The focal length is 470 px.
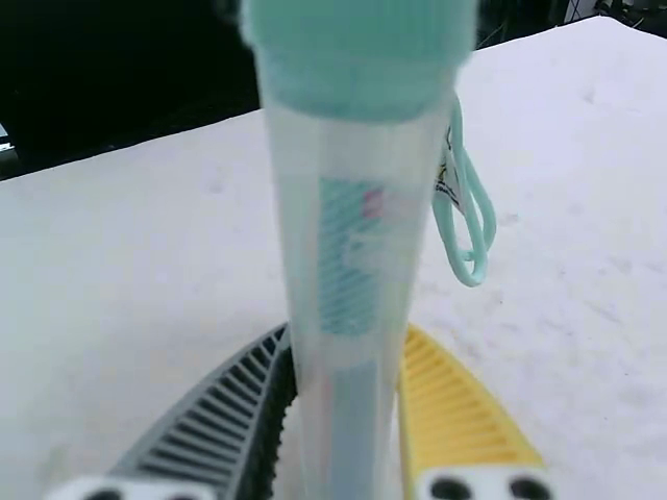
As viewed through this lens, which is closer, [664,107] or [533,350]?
[533,350]

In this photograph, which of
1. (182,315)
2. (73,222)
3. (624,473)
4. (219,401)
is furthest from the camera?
(73,222)

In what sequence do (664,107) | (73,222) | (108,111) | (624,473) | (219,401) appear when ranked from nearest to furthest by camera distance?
(219,401)
(624,473)
(73,222)
(664,107)
(108,111)

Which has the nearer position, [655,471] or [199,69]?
[655,471]

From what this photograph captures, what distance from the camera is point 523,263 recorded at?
30.9 centimetres

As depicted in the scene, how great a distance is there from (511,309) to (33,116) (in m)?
0.58

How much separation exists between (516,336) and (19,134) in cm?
61.4

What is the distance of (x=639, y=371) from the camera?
9.74 inches

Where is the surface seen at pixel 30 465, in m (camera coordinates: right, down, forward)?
(-0.143, 0.101, 0.222)

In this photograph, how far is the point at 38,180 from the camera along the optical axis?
398mm

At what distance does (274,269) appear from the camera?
0.31m

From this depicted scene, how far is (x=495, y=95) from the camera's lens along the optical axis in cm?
49.1

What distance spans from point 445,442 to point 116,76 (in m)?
0.59

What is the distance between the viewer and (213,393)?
10.1cm

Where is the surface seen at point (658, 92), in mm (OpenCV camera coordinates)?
(336, -165, 487)

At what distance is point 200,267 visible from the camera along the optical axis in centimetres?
31.7

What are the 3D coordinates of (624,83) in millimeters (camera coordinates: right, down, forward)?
(310, -179, 503)

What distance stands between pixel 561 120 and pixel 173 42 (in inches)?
16.91

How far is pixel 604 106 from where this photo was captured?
46.7cm

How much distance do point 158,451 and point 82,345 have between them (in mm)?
221

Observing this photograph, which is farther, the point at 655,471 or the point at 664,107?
the point at 664,107

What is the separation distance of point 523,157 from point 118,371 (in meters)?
0.35

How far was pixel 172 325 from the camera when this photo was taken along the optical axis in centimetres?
28.1
